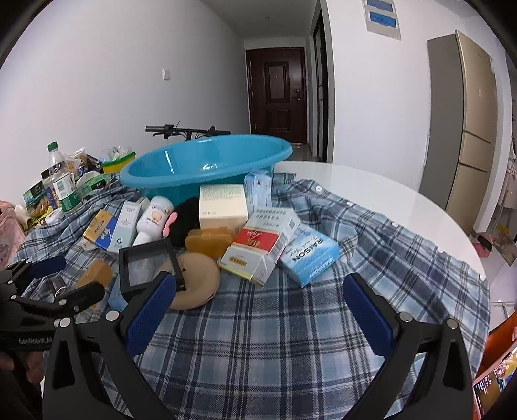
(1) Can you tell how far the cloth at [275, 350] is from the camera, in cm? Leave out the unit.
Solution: 14
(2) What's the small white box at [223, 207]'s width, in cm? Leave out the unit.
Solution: 6
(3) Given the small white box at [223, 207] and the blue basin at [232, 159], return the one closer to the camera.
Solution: small white box
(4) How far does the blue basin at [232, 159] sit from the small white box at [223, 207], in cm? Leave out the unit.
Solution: 30
